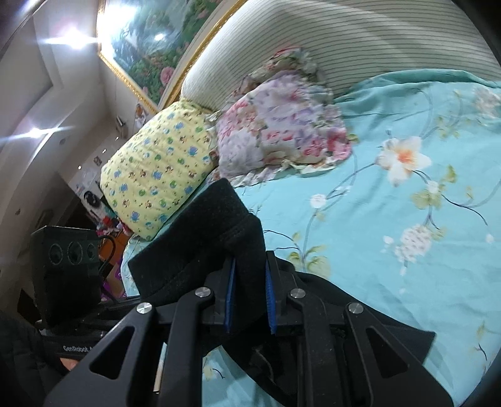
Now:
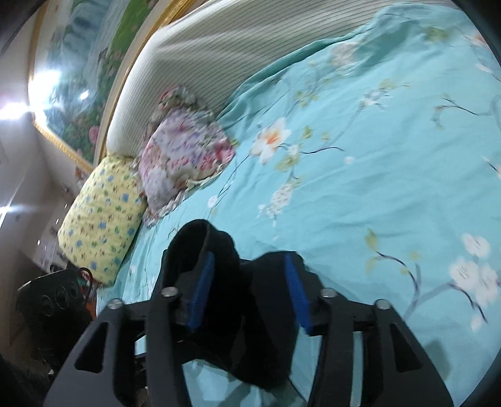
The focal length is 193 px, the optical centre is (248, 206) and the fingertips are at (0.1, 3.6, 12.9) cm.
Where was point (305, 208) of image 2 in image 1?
[441, 270]
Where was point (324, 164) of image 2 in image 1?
[468, 228]
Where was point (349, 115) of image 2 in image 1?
[492, 181]
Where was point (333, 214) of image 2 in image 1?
[467, 294]
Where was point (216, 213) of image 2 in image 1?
[324, 219]
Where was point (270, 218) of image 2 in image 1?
[399, 261]
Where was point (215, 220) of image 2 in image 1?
[322, 229]
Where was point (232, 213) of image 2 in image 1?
[348, 229]
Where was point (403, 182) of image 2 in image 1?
out of view
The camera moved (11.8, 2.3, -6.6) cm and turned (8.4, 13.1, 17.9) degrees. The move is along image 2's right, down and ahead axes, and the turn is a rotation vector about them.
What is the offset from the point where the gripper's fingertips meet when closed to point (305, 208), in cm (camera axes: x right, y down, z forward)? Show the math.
In image 1: (441, 270)
Lens distortion: too large to triangulate
Depth ≈ 21.5 cm
Right of the camera ≈ 6.5 cm
Down from the camera ≈ 0.2 cm
From the fingertips = (right, down, depth) − fingertips = (6.5, 0.2, 21.5) − (0.1, 3.6, 12.9) = (6.4, -3.4, 8.6) cm
Would closing now pinch that exact spot? no
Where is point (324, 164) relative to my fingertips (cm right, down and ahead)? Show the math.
In image 1: (468, 228)
Lens distortion: too large to triangulate
Depth ≈ 22.2 cm
Right of the camera ≈ 9.4 cm
Down from the camera ≈ -5.2 cm
From the fingertips = (right, down, depth) − fingertips = (9.4, -5.2, 22.2) − (0.1, 3.6, 12.9) = (9.3, -8.8, 9.3) cm
Would closing now pinch that exact spot? no
